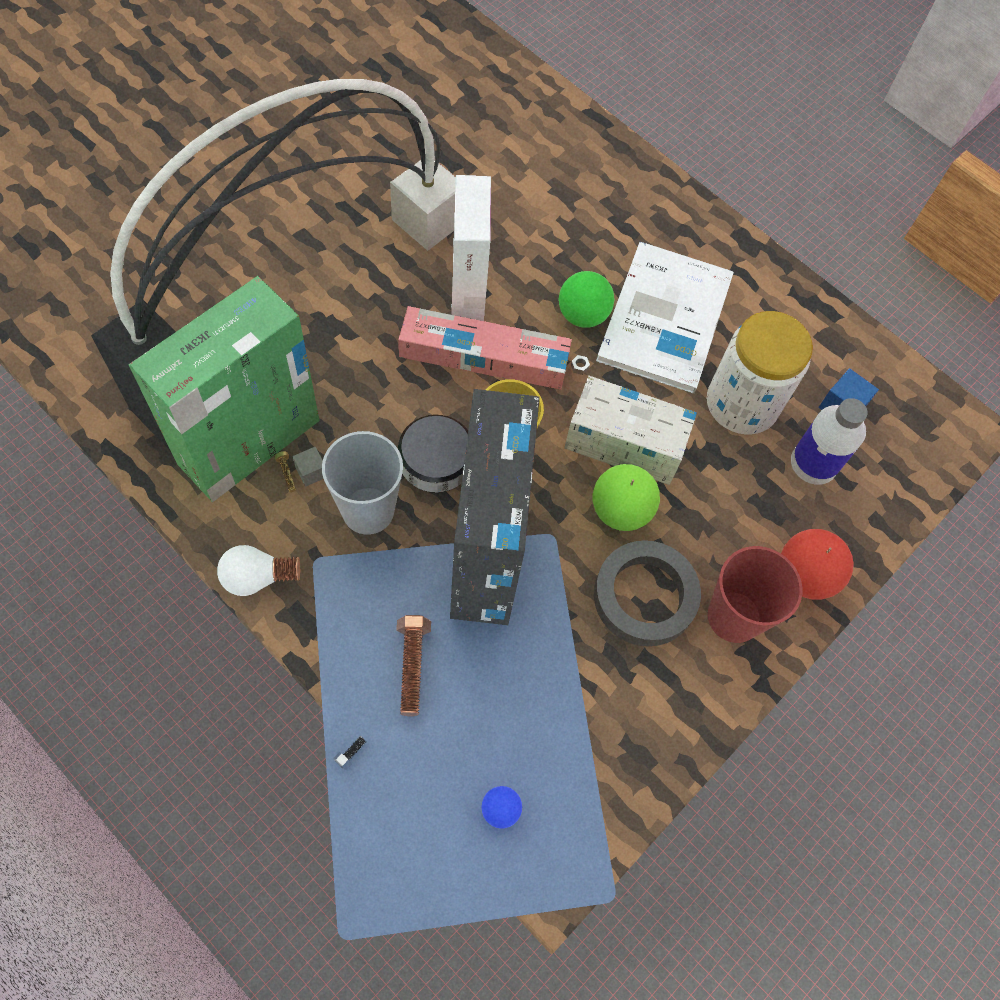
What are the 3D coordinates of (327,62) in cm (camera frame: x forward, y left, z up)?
(145.2, 23.6, 59.8)

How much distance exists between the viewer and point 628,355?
127.1 cm

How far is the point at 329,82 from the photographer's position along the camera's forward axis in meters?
1.08

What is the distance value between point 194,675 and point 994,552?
5.091 ft

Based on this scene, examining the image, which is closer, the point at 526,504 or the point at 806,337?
the point at 526,504

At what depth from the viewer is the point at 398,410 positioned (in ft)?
4.06

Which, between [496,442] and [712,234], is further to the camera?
[712,234]

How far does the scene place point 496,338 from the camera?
1.24 m

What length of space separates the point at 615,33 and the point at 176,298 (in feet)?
5.75

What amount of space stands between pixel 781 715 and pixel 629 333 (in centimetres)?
95.3

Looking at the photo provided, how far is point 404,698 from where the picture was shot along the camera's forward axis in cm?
107.8

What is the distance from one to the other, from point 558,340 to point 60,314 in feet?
1.94

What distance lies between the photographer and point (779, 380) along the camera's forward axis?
44.99 inches

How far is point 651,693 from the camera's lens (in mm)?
1117

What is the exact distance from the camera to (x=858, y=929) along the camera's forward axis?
5.884 feet

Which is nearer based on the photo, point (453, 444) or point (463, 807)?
point (463, 807)

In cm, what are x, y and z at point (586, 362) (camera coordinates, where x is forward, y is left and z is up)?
(126.8, -10.3, 16.4)

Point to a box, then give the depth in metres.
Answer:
(484, 347), 1.234 metres

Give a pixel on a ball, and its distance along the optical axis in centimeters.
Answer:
(586,299), 124.4 centimeters
